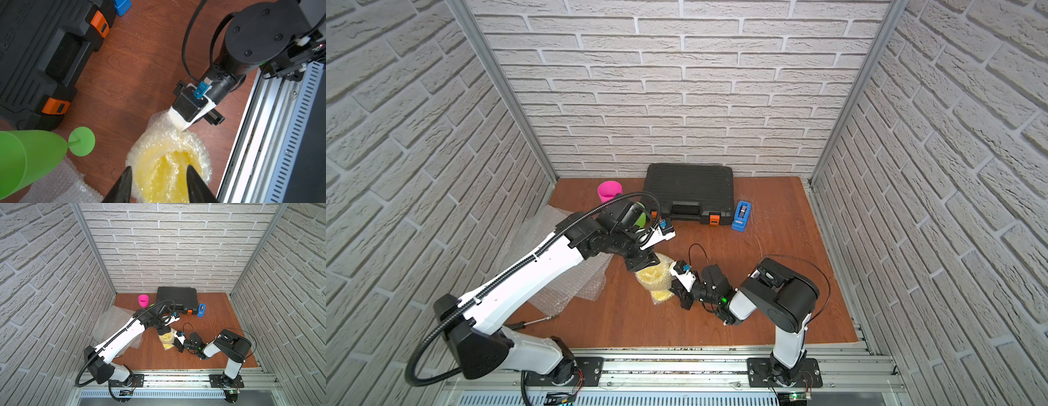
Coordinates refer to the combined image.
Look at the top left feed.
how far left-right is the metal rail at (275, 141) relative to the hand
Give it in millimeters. 295 millimeters right
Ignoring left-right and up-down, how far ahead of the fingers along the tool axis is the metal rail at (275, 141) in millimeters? Roughly 158 millimeters
